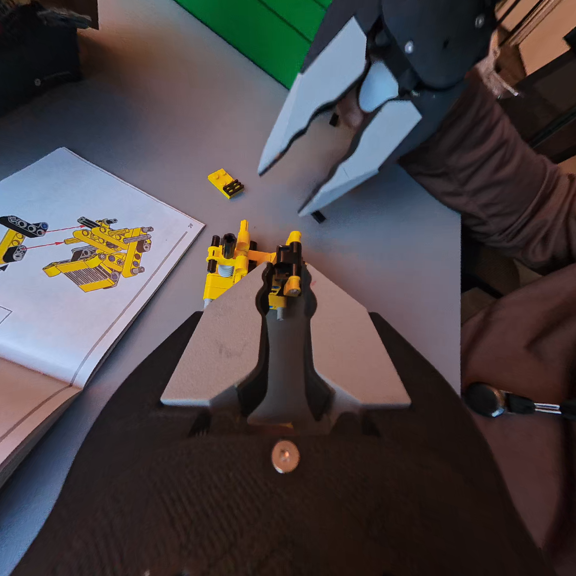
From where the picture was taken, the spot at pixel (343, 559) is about 4 cm away.
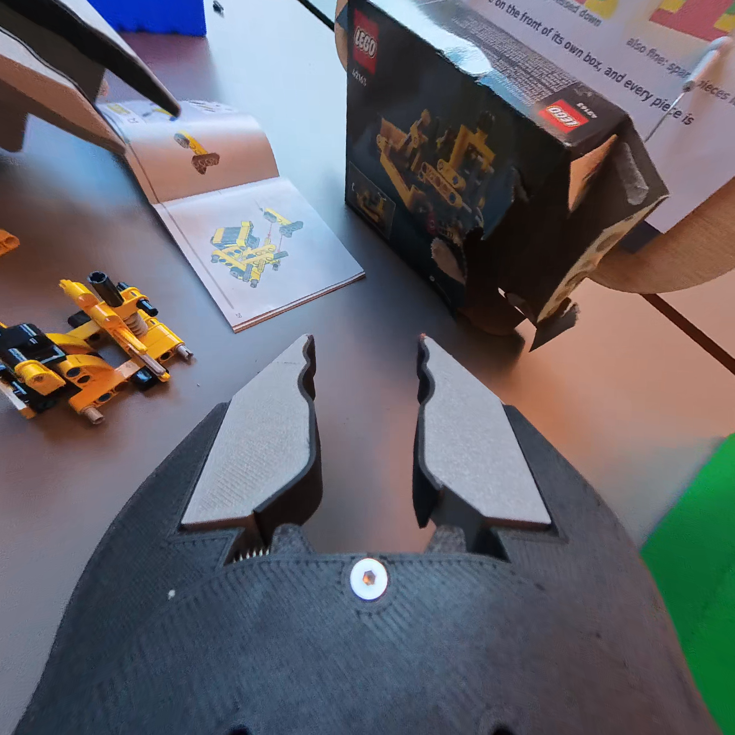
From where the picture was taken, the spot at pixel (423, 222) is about 20 cm away.
